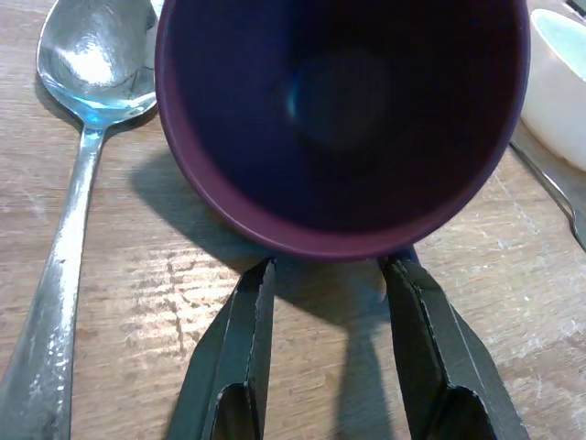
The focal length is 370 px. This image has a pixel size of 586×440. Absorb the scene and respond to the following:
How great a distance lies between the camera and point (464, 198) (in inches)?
3.55

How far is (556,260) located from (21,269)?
215mm

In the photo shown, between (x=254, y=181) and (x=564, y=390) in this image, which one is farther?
(x=564, y=390)

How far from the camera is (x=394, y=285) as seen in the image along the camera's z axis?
0.320 feet

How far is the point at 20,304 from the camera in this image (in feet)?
0.29

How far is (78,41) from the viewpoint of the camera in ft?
0.41

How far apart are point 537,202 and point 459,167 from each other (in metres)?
0.14

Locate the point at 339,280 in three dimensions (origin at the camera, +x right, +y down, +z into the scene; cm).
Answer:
(1.5, 2.1, 12.7)

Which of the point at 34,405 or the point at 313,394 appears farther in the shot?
the point at 313,394

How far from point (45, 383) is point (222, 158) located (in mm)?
70

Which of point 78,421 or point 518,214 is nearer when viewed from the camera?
point 78,421

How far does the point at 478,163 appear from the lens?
0.301ft

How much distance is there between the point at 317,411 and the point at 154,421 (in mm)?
41

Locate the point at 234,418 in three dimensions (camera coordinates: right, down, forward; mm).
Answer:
(-11, 37, 67)

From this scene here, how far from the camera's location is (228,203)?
0.10m

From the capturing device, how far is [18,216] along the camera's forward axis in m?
0.10

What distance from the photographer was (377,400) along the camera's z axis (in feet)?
0.35

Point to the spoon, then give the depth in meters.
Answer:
(68,210), 0.106 meters
